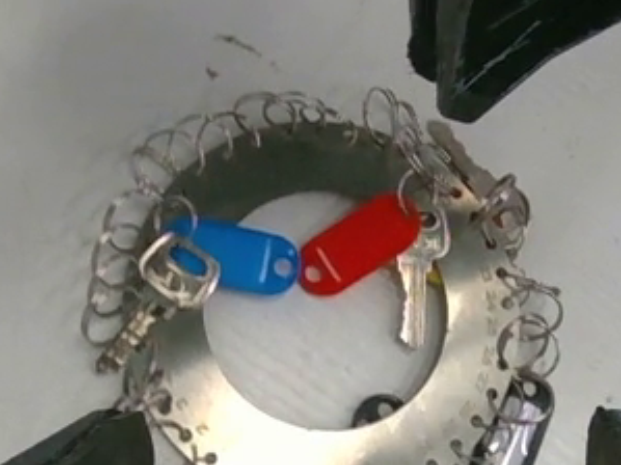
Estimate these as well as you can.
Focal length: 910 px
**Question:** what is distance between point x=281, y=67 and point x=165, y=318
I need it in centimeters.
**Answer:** About 10.7 cm apart.

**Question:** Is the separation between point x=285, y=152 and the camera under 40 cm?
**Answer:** yes

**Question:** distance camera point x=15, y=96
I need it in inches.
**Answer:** It's roughly 13.1 in from the lens.

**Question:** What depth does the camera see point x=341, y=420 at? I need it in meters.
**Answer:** I'd say 0.313 m.

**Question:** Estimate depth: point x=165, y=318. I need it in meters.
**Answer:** Looks like 0.314 m.

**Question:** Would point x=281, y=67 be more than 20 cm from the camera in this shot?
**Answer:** yes

